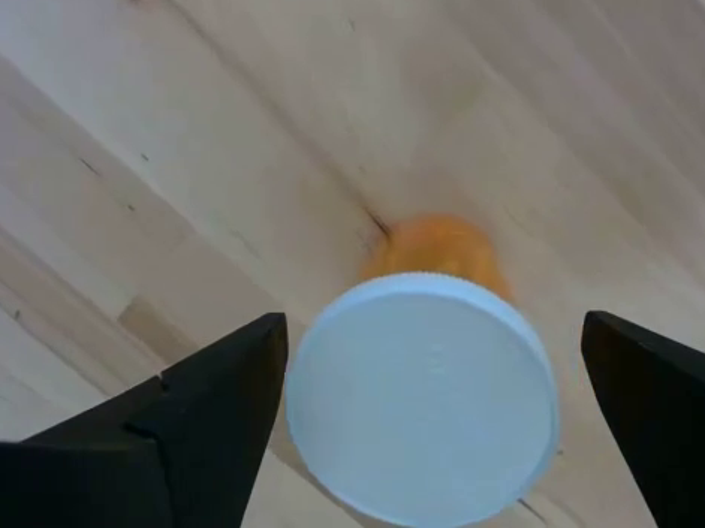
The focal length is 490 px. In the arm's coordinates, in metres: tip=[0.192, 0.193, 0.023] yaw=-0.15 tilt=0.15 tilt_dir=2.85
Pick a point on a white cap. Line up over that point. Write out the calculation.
White cap: pixel (422, 392)
Going straight down, the gripper lands at: (448, 337)
Offset right in the picture ≈ -0.003 m
Offset up in the picture ≈ 0.004 m
Picture right, in the arm's axes = (cos(yaw), sin(yaw)) = (cos(-0.15), sin(-0.15)) = (0.989, -0.149)
Picture up, in the arm's axes = (-sin(yaw), cos(yaw)) = (0.149, 0.989)
Move = offset right × picture right + offset up × picture up = -0.003 × (0.989, -0.149) + 0.004 × (0.149, 0.989) = (-0.002, 0.004) m
New position = tip + move = (0.192, 0.193) + (-0.002, 0.004) = (0.190, 0.197) m
Distance to move = √((-0.002)² + 0.004²) = 0.004 m
Lined up before the move (within 0.02 m)? 0.004 < 0.02, so yes
